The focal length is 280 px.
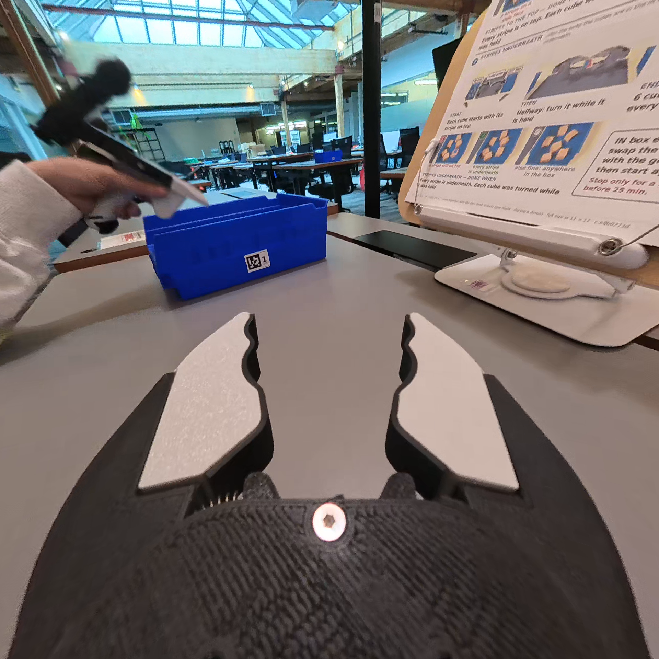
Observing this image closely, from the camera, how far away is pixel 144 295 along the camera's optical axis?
465 millimetres

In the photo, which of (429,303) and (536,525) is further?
(429,303)

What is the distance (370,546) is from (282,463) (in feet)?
0.521

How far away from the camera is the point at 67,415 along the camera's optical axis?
0.806 feet

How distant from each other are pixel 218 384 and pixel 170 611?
0.169ft

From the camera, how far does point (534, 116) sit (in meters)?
0.254

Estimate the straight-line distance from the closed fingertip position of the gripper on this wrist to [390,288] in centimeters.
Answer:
27.5

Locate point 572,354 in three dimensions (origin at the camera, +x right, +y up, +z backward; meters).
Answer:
(0.223, -0.023, -0.253)

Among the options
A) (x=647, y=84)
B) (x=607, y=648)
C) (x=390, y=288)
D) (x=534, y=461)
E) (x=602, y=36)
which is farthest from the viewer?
(x=390, y=288)

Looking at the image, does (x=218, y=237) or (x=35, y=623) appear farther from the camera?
(x=218, y=237)

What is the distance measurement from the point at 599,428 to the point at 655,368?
101 mm

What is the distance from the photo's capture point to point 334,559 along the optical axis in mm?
45

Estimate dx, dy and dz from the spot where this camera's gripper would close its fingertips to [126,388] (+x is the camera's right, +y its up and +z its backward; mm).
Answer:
(-198, -65, -124)

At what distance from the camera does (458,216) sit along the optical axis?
286mm

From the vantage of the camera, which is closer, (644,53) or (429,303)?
(644,53)

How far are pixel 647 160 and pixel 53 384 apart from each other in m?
0.538

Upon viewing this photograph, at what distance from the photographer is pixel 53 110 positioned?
0.309 meters

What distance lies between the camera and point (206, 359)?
9.5 centimetres

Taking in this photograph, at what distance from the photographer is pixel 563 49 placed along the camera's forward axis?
0.787 ft

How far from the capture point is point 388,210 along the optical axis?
420.3cm

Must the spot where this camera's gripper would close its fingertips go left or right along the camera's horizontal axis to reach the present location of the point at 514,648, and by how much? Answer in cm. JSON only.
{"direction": "right", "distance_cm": 2.5}

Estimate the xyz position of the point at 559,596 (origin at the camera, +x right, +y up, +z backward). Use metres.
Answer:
(0.035, -0.040, -0.042)

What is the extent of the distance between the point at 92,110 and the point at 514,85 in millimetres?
461

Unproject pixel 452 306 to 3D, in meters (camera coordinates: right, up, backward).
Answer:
(0.153, 0.029, -0.344)

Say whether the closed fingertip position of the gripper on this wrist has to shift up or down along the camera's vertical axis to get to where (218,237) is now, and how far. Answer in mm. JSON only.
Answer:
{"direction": "up", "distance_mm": 127}

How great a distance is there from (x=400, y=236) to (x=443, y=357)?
0.575m

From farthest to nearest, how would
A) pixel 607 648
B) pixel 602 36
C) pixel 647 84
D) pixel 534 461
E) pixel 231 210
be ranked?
1. pixel 231 210
2. pixel 602 36
3. pixel 647 84
4. pixel 534 461
5. pixel 607 648
